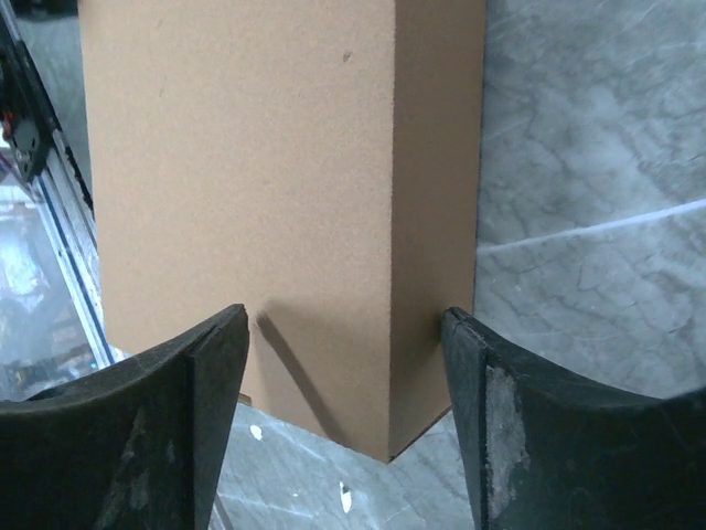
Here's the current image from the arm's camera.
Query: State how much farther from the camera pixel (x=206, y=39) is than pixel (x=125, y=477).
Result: 7.9 cm
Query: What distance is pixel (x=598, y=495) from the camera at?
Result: 5.8 cm
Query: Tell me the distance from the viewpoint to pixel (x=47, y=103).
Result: 39.5 cm
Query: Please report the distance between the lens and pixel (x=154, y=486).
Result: 8.4 cm
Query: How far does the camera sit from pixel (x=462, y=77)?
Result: 14.6 cm
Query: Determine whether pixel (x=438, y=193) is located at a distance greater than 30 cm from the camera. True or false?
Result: false
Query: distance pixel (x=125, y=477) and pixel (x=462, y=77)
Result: 14.3 cm
